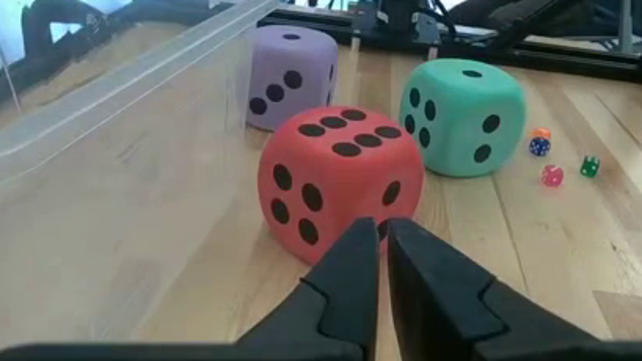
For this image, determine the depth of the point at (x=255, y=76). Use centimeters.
44.5
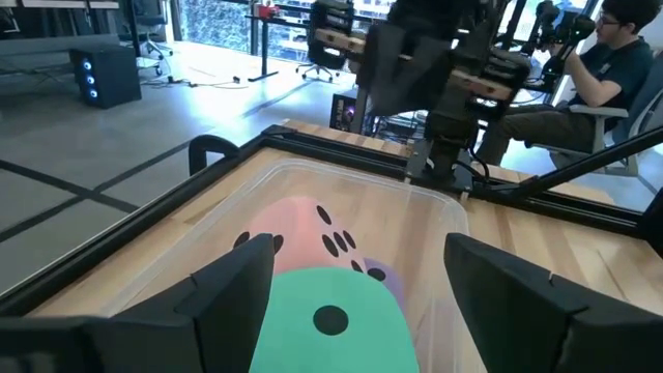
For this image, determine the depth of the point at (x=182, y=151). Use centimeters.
256.4
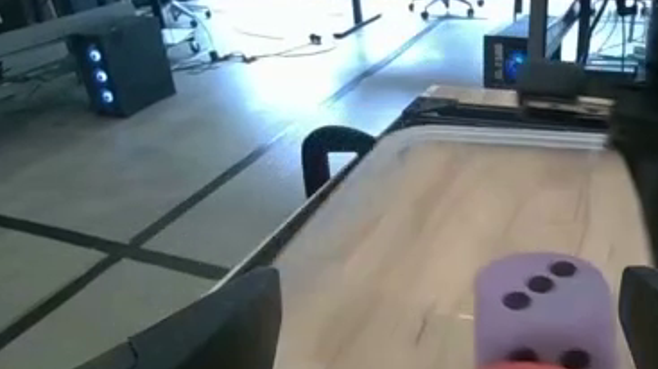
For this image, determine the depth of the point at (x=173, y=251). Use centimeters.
223.9
